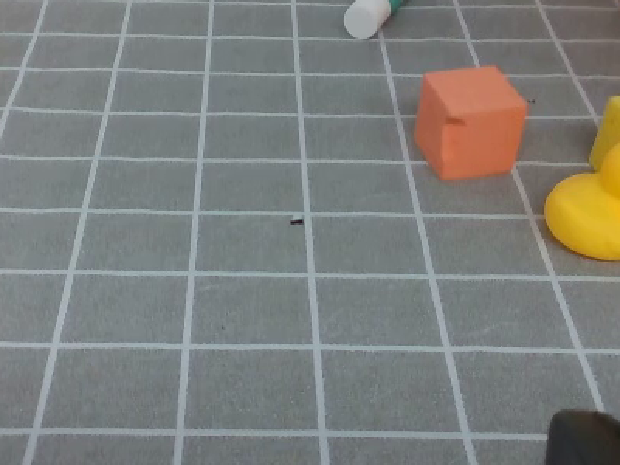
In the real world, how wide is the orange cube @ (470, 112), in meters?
Somewhere near 0.048 m.
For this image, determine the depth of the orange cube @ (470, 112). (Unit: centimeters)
That's 40.8 cm.
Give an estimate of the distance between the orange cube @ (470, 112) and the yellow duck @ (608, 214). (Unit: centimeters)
Estimated: 7.2 cm.
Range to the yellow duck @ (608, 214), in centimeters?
It's 38.2 cm away.
